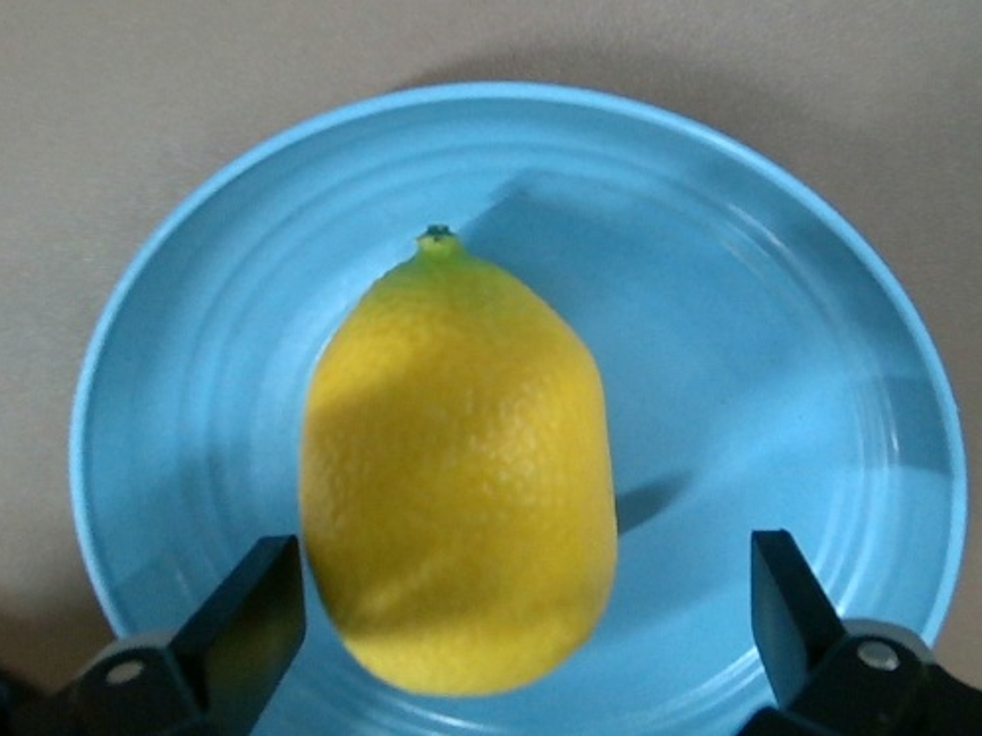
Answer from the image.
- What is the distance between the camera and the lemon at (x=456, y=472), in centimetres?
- 12.3 cm
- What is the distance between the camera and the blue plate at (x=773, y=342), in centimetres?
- 17.2 cm
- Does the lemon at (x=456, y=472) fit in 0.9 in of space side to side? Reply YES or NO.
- NO
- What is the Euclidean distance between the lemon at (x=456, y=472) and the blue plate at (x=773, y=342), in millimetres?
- 82 mm
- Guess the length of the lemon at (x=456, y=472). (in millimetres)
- 82 mm
